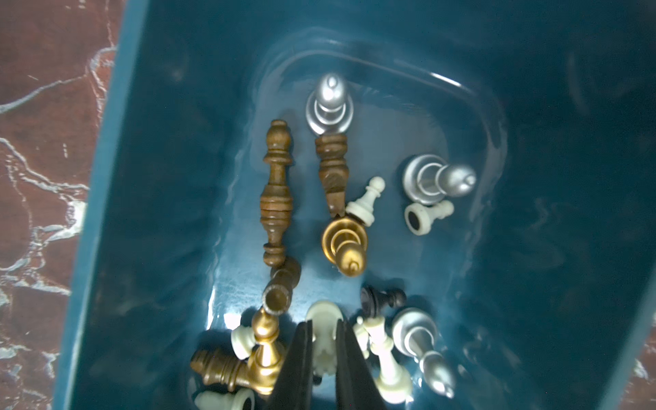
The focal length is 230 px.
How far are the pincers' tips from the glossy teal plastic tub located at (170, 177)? approx. 82 mm
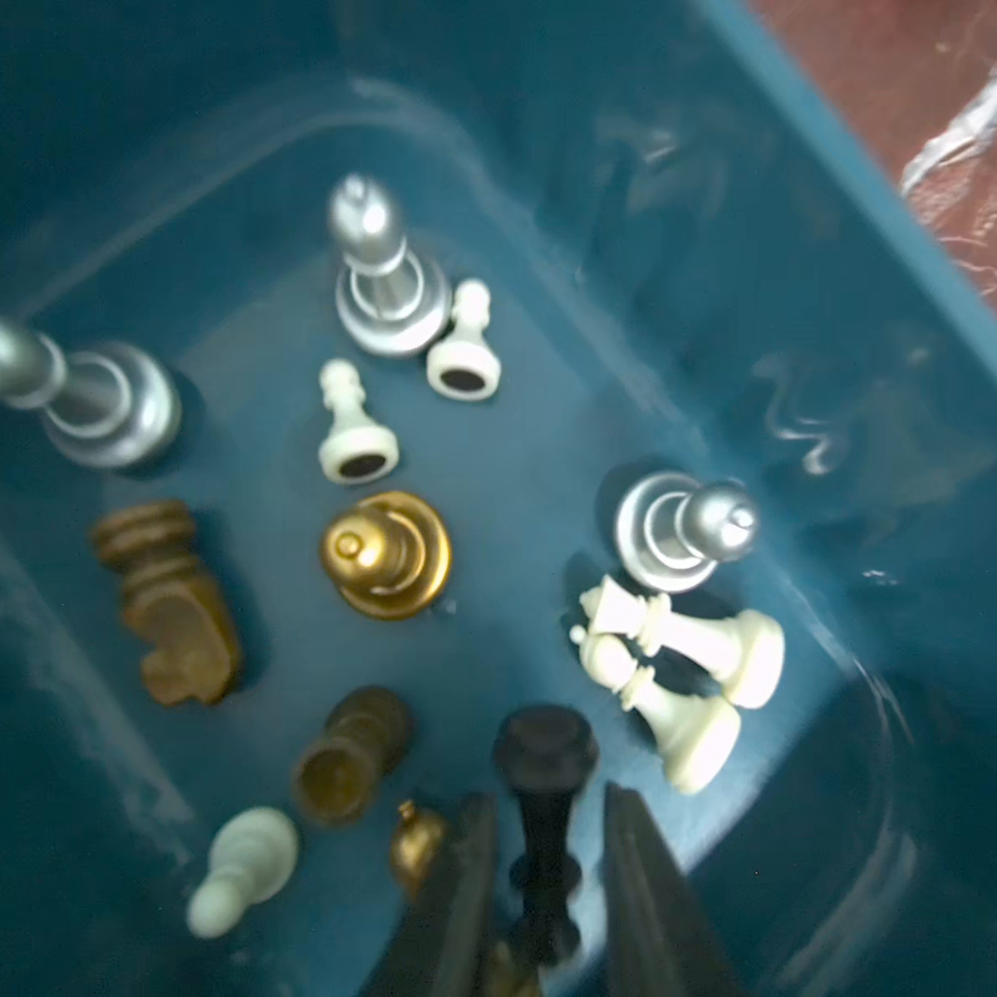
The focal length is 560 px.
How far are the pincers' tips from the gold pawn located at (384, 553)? approx. 49 mm
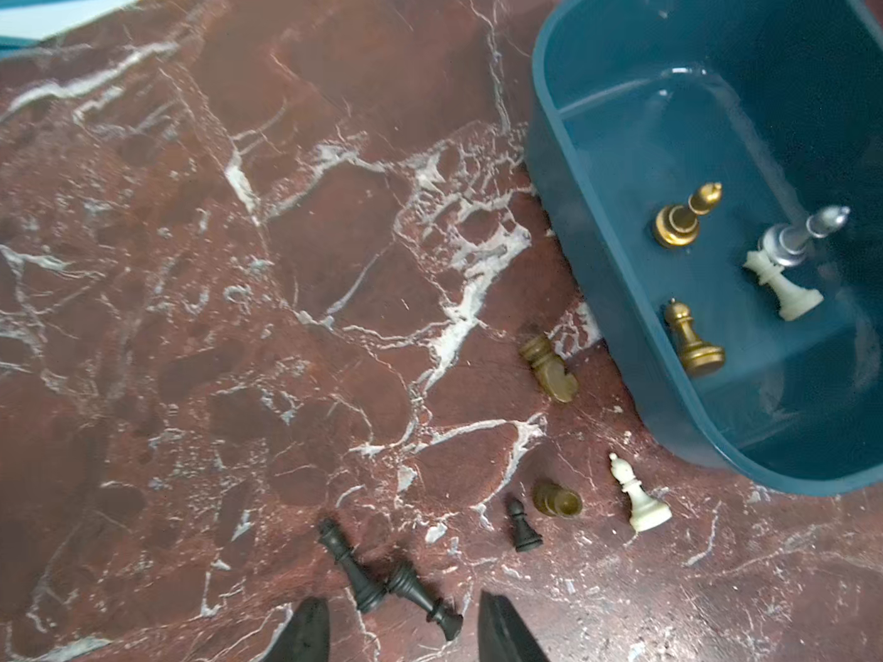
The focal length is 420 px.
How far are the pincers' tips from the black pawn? approx. 144 mm
